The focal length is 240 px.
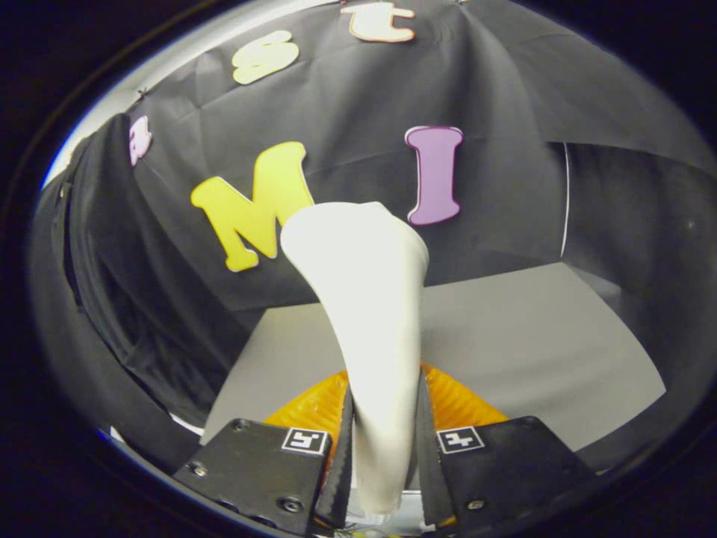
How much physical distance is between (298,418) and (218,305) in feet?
0.905

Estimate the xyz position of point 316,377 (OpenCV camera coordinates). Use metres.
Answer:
(-0.053, 0.145, 0.260)

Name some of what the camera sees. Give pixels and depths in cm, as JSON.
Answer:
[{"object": "white garment steamer", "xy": [367, 299], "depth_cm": 12.7}, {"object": "grey table", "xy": [539, 351], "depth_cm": 19.9}]

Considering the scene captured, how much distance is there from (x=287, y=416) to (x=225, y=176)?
2.011 feet

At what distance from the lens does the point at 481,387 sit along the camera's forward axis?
0.624ft

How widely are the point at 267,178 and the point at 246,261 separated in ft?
0.860

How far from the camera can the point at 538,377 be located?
0.171 m

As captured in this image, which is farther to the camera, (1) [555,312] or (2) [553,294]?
(2) [553,294]

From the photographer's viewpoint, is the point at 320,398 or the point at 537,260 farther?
the point at 537,260

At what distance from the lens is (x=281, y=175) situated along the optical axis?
506mm

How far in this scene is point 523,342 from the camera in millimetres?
218

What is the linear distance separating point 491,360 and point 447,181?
0.509m

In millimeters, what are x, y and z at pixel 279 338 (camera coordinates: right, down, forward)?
(-122, 118, 344)

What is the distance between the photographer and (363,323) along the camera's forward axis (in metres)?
0.123

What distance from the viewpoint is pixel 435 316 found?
1.002 ft

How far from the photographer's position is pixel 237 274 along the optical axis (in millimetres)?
648

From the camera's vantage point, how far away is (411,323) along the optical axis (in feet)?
0.413

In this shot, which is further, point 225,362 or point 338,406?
point 225,362
